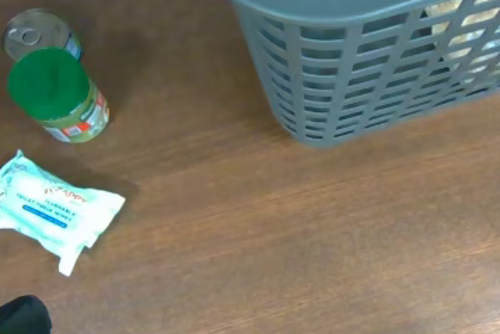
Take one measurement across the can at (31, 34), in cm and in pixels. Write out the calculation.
Real size ≈ 7.4 cm
Opposite edges: (3, 34), (73, 34)
Apparent size = 73 - 3 = 70 px
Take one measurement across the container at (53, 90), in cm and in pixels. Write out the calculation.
Real size ≈ 6.2 cm
Opposite edges: (36, 120), (84, 71)
Apparent size = √((84 - 36)² + (120 - 71)²) = 69 px
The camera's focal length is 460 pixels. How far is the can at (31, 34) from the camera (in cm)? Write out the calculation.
Distance from the camera = focal length × real size / apparent size = 460 × 7.4 / 70 = 48.6 cm
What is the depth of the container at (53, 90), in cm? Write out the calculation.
Distance from the camera = focal length × real size / apparent size = 460 × 6.2 / 69 = 41.3 cm
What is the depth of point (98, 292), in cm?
42.6
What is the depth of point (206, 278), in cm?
43.3
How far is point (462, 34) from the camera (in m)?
0.324
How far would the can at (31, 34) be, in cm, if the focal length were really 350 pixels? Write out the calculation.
Distance from the camera = focal length × real size / apparent size = 350 × 7.4 / 70 = 37.0 cm
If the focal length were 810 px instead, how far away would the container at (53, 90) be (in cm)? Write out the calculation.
Distance from the camera = focal length × real size / apparent size = 810 × 6.2 / 69 = 72.8 cm
